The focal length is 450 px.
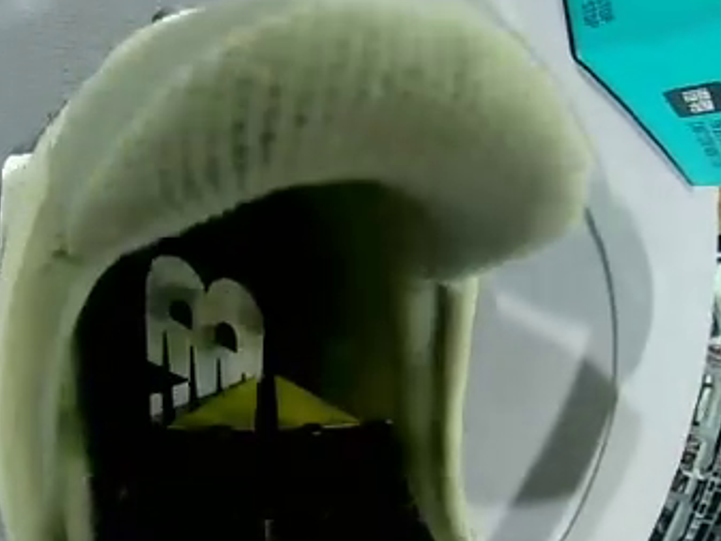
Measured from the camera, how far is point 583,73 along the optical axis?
274 millimetres

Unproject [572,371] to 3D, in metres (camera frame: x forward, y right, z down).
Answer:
(0.274, 0.143, 0.069)

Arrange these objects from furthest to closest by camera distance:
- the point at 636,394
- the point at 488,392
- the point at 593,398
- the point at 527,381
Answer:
the point at 636,394, the point at 593,398, the point at 527,381, the point at 488,392

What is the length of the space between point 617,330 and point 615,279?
0.140ft

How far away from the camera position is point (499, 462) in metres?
0.24

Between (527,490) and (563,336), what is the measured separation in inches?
4.07

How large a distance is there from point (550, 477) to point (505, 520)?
0.05 metres

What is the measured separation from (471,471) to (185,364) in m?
0.18

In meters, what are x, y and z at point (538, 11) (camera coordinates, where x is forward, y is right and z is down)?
(0.242, 0.123, -0.158)

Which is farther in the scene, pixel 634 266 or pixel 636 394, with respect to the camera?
pixel 636 394

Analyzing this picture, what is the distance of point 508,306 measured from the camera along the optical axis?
224 mm

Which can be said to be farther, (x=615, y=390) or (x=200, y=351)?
(x=615, y=390)

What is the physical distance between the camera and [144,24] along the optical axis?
116 millimetres

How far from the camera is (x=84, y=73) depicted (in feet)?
0.35

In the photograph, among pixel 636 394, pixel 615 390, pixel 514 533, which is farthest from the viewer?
pixel 636 394

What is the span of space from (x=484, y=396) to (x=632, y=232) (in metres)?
0.21

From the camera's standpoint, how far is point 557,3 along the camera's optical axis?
0.853ft

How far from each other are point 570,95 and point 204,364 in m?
0.27

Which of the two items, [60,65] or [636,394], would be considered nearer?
[60,65]

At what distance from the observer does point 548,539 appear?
0.991 ft

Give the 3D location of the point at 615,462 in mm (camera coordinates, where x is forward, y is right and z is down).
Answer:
(363, 255, 189)

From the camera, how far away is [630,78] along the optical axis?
271mm

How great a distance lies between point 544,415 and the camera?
0.851 feet
